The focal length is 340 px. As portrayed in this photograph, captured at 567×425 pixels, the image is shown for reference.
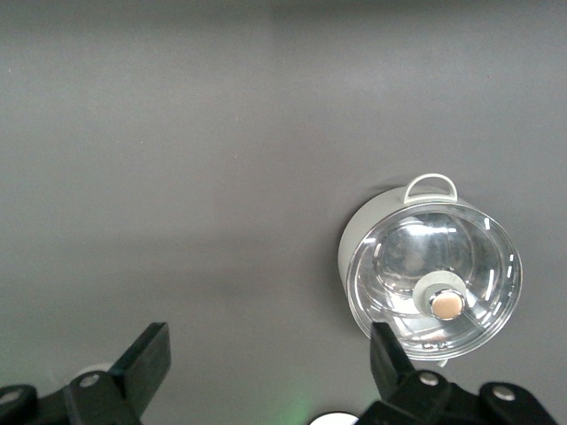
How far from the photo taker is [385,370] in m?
0.125

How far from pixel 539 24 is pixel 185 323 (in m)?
0.778

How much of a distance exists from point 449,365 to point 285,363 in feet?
1.031

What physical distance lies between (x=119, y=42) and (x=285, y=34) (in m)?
0.273

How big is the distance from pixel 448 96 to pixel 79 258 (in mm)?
715

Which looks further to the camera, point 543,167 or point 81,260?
point 81,260

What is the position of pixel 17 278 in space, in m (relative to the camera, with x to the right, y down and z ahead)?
(-0.526, 0.127, 0.665)

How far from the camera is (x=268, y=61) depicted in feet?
1.797

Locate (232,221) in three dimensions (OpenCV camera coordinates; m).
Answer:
(-0.095, 0.014, 0.612)

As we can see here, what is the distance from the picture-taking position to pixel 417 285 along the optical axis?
450 mm

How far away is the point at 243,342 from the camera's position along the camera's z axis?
2.187 feet

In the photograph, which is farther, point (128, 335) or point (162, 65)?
point (128, 335)

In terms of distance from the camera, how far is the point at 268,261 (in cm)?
62.5

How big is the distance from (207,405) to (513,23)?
875 mm

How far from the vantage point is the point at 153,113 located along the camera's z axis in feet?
1.895

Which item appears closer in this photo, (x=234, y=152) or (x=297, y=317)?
(x=234, y=152)

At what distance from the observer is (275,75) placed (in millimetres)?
552

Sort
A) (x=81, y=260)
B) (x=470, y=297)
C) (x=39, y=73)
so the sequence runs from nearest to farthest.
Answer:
1. (x=470, y=297)
2. (x=39, y=73)
3. (x=81, y=260)

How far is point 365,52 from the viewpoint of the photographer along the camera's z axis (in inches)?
21.09

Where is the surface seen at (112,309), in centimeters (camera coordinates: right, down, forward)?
(-34.1, 18.8, 66.8)

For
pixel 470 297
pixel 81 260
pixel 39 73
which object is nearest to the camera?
pixel 470 297

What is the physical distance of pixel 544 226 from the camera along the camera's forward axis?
578mm

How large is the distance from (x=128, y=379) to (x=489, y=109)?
2.010ft
